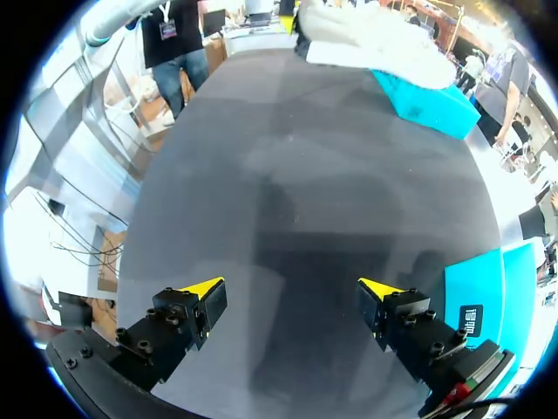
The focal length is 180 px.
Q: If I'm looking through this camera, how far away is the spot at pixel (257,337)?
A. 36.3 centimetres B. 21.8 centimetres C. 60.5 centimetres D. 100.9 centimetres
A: B. 21.8 centimetres
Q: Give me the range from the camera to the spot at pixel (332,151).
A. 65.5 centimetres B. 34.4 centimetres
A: B. 34.4 centimetres
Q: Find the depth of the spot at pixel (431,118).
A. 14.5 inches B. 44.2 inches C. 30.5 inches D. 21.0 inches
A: A. 14.5 inches
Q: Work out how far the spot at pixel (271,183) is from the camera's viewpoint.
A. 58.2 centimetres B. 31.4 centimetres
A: B. 31.4 centimetres
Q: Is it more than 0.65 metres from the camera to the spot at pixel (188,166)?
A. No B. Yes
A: A. No
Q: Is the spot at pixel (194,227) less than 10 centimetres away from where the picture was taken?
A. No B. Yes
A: A. No
